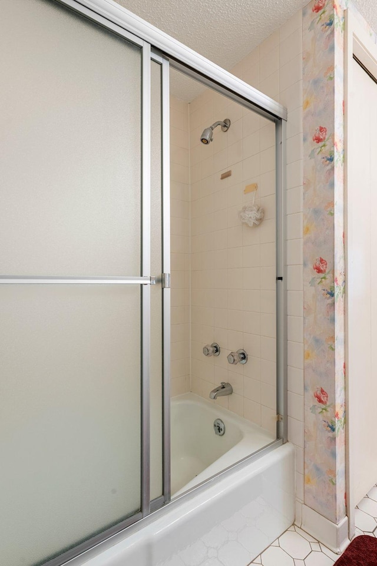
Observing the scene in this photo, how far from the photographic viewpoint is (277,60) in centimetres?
152

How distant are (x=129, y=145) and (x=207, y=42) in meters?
1.15

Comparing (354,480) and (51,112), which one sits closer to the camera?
(51,112)

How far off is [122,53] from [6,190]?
1.89 feet

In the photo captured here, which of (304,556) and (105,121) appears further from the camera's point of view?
(304,556)

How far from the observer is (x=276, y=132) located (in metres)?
1.51

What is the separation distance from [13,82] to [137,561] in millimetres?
1342

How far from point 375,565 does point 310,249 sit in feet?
4.14

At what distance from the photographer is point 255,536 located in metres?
1.23

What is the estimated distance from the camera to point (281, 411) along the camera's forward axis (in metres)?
1.47

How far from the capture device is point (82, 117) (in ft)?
2.76

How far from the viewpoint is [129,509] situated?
0.92 metres

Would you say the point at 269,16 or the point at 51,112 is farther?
the point at 269,16

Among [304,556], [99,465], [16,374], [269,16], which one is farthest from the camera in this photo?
[269,16]

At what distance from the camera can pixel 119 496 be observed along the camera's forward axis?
0.90m

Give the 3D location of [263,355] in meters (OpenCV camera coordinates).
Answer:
(0.40, 0.38, 1.59)

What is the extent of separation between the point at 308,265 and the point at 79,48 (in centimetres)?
116

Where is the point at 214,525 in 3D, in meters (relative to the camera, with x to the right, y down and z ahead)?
(0.09, 0.87, 1.08)

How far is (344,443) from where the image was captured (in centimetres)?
131

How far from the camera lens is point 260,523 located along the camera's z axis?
49.1 inches

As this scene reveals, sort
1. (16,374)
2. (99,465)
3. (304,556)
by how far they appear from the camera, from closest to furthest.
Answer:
(16,374), (99,465), (304,556)

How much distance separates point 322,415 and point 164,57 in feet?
5.02

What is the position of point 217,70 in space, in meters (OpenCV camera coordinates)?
(0.12, -0.84, 1.19)
